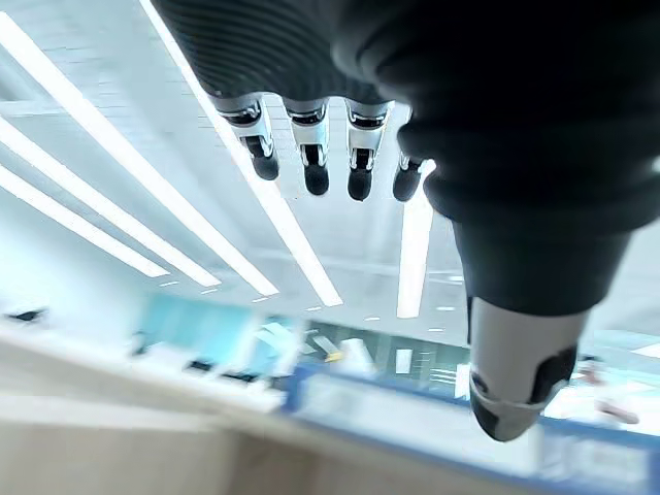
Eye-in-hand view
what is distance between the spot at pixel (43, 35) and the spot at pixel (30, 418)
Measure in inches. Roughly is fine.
72 inches
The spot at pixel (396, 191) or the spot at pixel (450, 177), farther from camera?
the spot at pixel (396, 191)
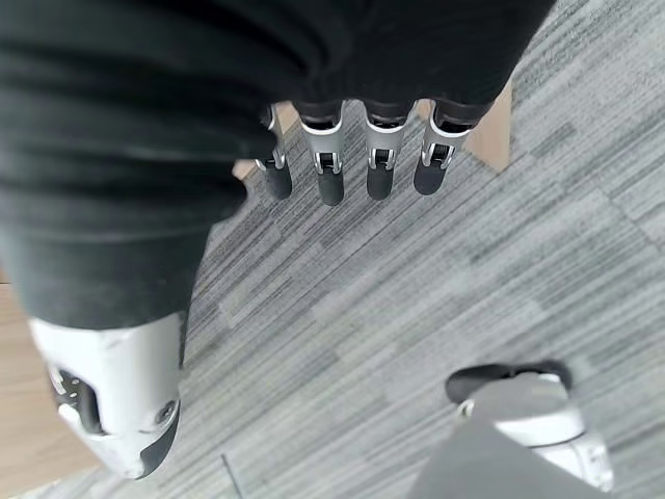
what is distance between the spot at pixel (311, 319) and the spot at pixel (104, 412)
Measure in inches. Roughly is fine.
25 inches
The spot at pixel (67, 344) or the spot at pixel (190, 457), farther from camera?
the spot at pixel (190, 457)
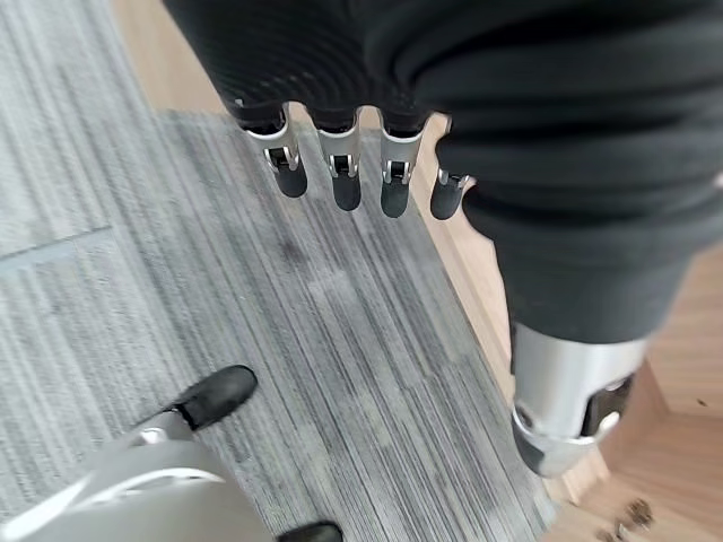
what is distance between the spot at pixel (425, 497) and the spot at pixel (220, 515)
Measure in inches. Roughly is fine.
21 inches
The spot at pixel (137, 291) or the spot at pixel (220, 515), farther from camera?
the spot at pixel (137, 291)
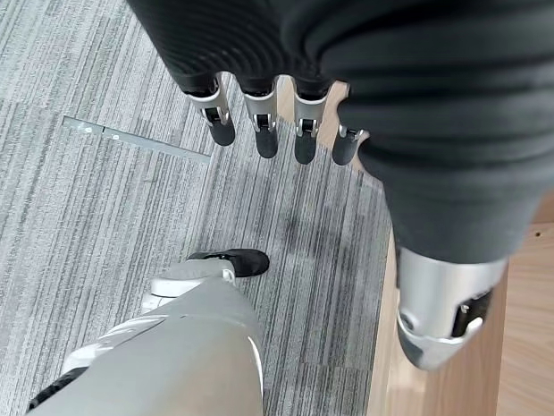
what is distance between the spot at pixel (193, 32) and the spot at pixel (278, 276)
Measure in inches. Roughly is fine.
25 inches
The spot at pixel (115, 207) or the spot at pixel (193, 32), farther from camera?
the spot at pixel (115, 207)
